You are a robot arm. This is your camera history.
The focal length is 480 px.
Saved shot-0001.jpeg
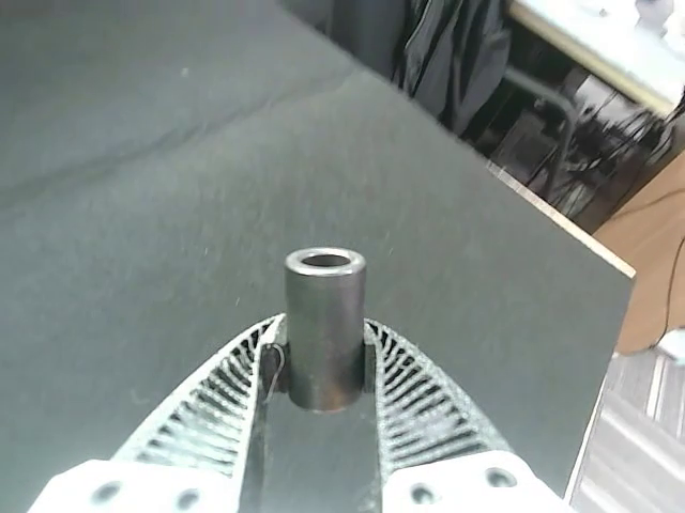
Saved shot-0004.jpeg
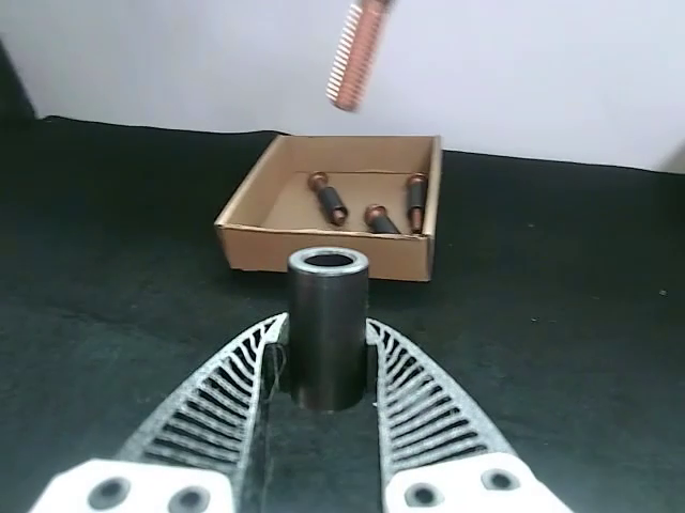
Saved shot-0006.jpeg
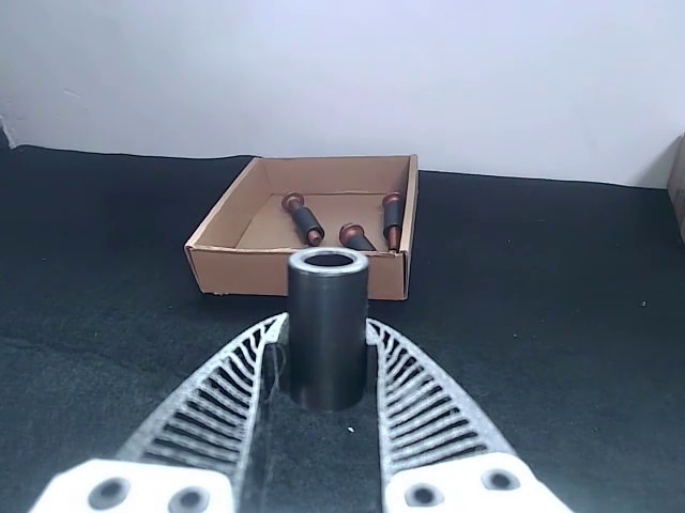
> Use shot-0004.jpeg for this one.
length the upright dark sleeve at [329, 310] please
4.2 cm
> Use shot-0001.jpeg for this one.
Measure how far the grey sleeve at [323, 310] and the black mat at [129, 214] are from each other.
19.5 cm
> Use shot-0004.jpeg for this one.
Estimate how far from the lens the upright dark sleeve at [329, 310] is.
11.6 cm
